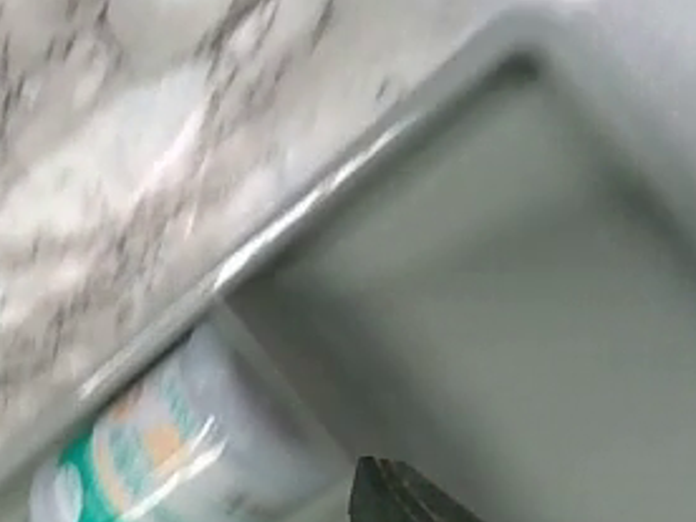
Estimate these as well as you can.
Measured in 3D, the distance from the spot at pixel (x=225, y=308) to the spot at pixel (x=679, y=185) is 9 cm.
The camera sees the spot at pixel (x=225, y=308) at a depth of 21 cm.
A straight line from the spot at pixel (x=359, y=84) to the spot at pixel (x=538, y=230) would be 5 cm long.
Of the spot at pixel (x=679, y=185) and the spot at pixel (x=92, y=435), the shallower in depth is the spot at pixel (x=679, y=185).
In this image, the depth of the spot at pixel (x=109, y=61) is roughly 24 cm.
